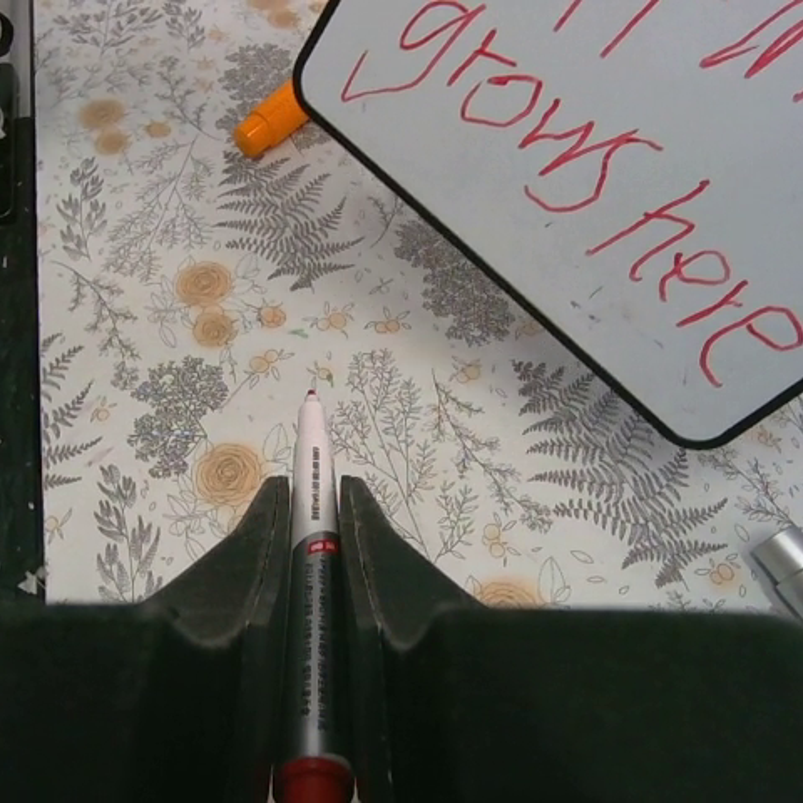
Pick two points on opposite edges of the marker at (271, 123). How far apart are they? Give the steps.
Real size ~ 3.1 cm
Edges: (258, 107), (285, 139)
Size in pixels = sqrt((285 - 258)**2 + (139 - 107)**2) = 42 px
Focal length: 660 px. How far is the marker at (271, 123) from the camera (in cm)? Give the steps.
Distance from the camera = focal length * real size / size in pixels = 660 * 3.1 / 42 = 48.7 cm
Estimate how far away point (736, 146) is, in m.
0.279
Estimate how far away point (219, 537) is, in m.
0.367
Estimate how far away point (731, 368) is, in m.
0.308
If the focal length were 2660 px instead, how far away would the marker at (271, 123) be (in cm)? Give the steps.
Distance from the camera = focal length * real size / size in pixels = 2660 * 3.1 / 42 = 196.3 cm
